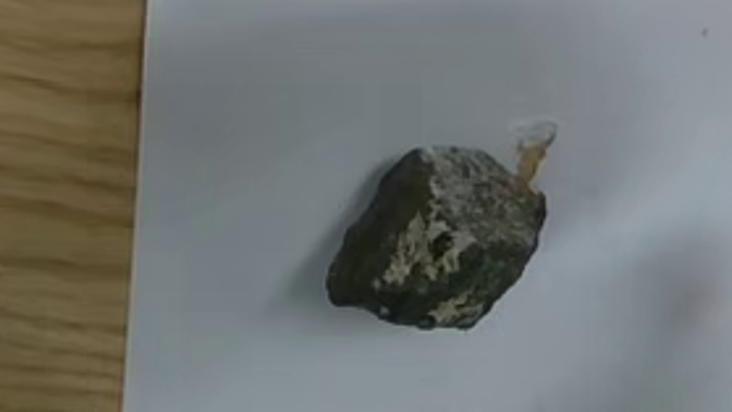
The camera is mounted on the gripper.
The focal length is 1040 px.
Side to side, the width of the grey mineral at x=444, y=237 is about 0.020 m.
